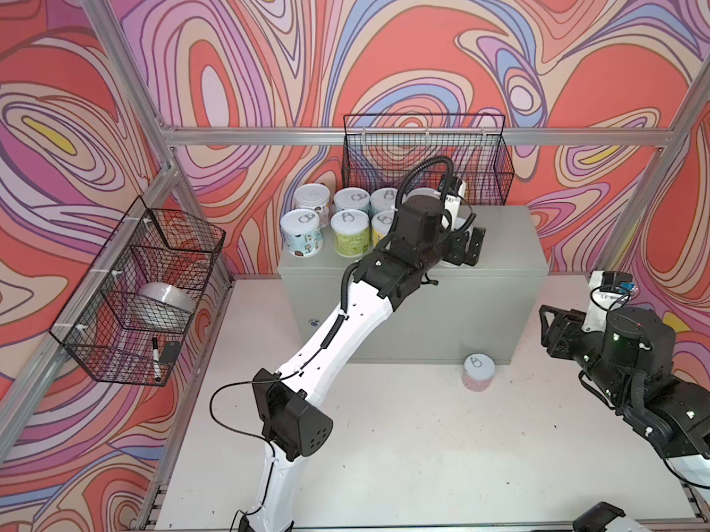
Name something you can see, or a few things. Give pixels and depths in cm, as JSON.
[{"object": "white tape roll", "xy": [160, 304], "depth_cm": 70.8}]
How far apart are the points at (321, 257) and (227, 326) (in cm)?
51.0
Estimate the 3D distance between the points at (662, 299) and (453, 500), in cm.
72.2
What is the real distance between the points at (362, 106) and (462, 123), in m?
0.241
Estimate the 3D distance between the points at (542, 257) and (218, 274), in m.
0.954
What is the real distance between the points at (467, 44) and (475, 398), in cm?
79.0
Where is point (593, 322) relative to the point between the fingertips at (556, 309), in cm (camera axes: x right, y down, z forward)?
1.5, 1.9, -9.4
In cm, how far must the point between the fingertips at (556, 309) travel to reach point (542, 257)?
15.9
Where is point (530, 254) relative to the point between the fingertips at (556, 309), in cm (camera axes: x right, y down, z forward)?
-0.4, -11.4, 12.0
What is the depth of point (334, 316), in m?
0.540
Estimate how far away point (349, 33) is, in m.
0.793
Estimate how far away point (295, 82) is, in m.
0.852
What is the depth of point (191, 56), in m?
0.803
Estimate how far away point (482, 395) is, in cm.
97.6
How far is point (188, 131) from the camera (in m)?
0.898
